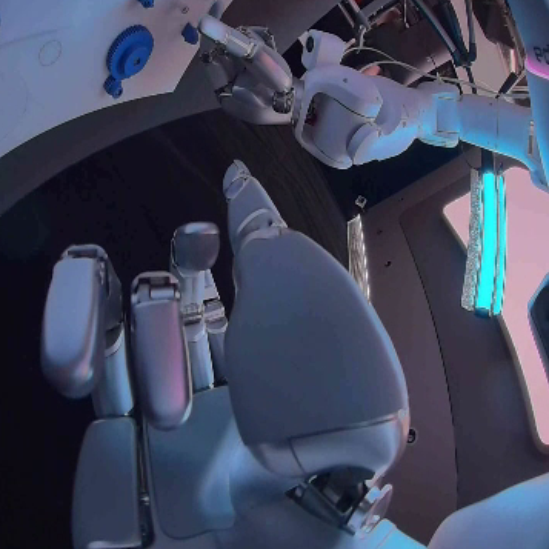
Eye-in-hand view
the point at (x=74, y=137) depth estimate ... 0.17 m
the point at (x=334, y=196) distance from viewpoint ... 2.66 m
closer to camera (the point at (x=316, y=169) vs the point at (x=194, y=76)) ... the point at (x=194, y=76)
camera depth of the point at (x=388, y=325) ... 1.51 m
